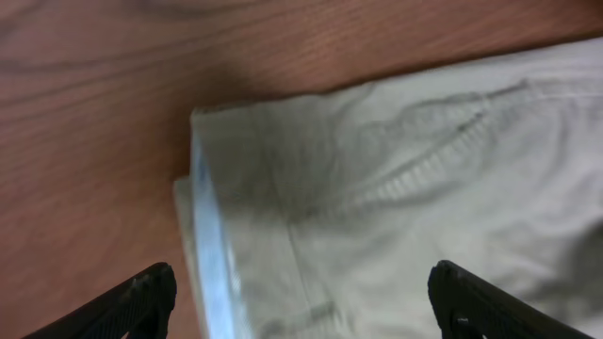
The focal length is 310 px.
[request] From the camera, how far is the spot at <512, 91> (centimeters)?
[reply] Seen from the camera, the spot at <512, 91> lies at a depth of 21.8 cm.
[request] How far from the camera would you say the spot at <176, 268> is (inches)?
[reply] In camera coordinates, the spot at <176, 268> has a depth of 7.8 in.
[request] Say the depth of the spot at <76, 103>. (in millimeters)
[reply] The depth of the spot at <76, 103> is 211 mm.
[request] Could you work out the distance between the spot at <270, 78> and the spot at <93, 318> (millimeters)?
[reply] The real-world distance between the spot at <270, 78> and the spot at <93, 318> is approximately 194 mm.
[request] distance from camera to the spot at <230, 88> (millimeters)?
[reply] The spot at <230, 88> has a depth from the camera of 224 mm.
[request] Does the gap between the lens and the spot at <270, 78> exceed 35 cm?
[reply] No.
